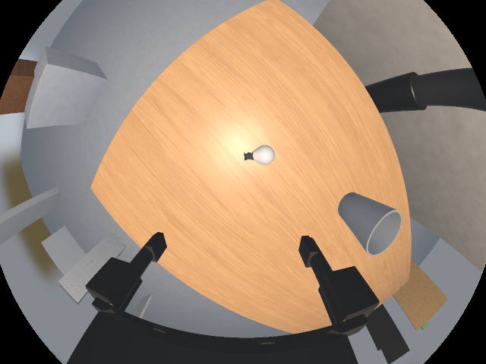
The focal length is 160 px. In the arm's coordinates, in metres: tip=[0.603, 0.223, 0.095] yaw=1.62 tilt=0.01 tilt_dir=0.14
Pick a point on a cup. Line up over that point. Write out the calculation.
Cup: pixel (366, 221)
Spot straight below the gripper: (238, 187)
Offset right in the image ≈ 0.165 m
Offset up in the image ≈ -0.021 m
Image right, in the arm's axes = (cos(yaw), sin(yaw)) = (cos(1.62), sin(1.62)) = (-0.049, 0.999)
Image up, in the arm's axes = (-sin(yaw), cos(yaw)) = (-0.999, -0.049)
Move = offset right * image right + offset up * image up = 0.165 * (-0.049, 0.999) + (-0.021) * (-0.999, -0.049) = (0.013, 0.166) m
Target = tip + move = (0.603, 0.223) + (0.013, 0.166) = (0.616, 0.389) m
Length of the move = sqrt(0.013^2 + 0.166^2) = 0.167 m
Lined up to begin with (within 0.02 m)? 0.167 >= 0.02, so no
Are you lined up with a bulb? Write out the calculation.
Bulb: pixel (261, 155)
Spot straight below the gripper: (238, 187)
Offset right in the image ≈ 0.030 m
Offset up in the image ≈ 0.049 m
Image right, in the arm's axes = (cos(yaw), sin(yaw)) = (cos(1.62), sin(1.62)) = (-0.049, 0.999)
Image up, in the arm's axes = (-sin(yaw), cos(yaw)) = (-0.999, -0.049)
Move = offset right * image right + offset up * image up = 0.030 * (-0.049, 0.999) + 0.049 * (-0.999, -0.049) = (-0.050, 0.028) m
Target = tip + move = (0.603, 0.223) + (-0.050, 0.028) = (0.553, 0.251) m
Length of the move = sqrt((-0.050)^2 + 0.028^2) = 0.057 m
Lined up (within 0.02 m)? 0.057 >= 0.02, so no
